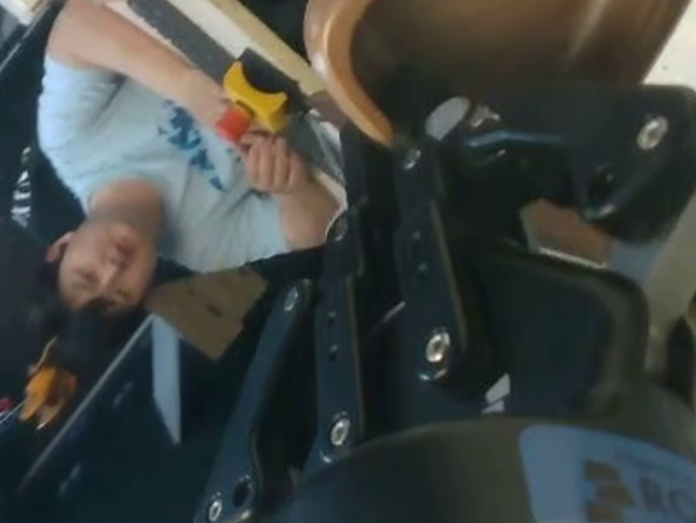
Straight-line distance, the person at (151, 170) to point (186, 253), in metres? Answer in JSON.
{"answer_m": 0.20}

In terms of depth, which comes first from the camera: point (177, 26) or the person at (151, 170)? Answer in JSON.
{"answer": "point (177, 26)"}

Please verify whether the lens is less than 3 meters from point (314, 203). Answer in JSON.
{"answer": true}

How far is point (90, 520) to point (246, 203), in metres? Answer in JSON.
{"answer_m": 2.18}

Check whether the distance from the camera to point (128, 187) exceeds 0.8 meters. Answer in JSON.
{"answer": true}

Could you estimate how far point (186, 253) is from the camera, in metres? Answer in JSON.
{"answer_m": 1.98}

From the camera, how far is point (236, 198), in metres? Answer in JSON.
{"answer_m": 1.95}

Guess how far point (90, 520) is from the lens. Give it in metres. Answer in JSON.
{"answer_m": 3.73}

